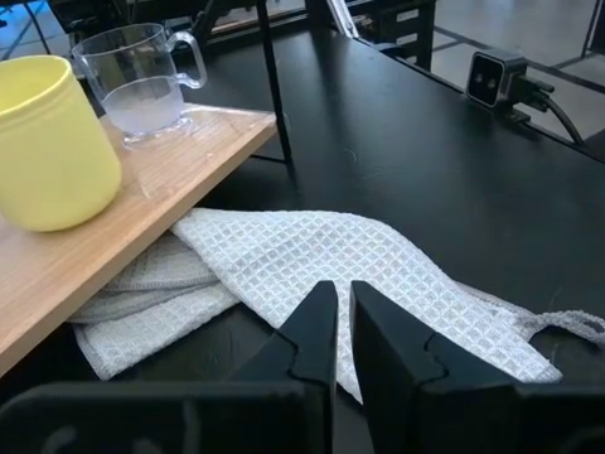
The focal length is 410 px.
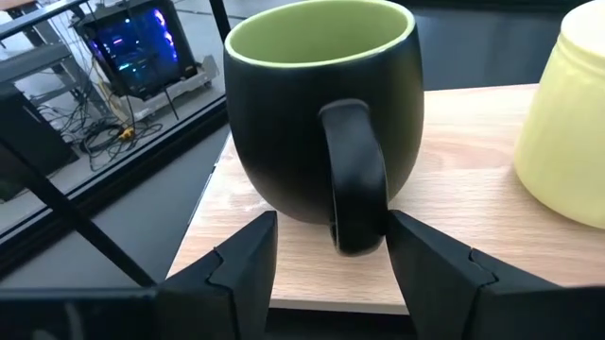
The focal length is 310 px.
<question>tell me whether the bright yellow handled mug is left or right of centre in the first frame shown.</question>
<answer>left</answer>
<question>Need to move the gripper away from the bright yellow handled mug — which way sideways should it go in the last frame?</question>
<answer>left</answer>
